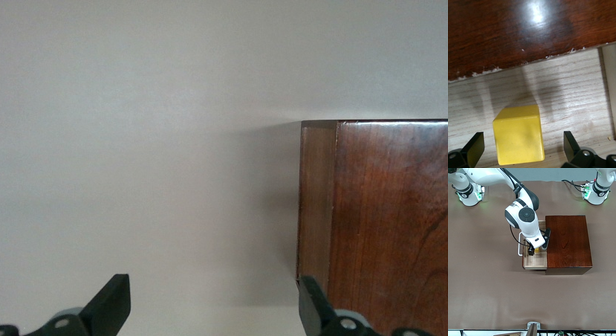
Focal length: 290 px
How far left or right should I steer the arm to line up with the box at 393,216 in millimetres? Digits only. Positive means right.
+224
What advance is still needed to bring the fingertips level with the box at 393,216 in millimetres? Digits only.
216
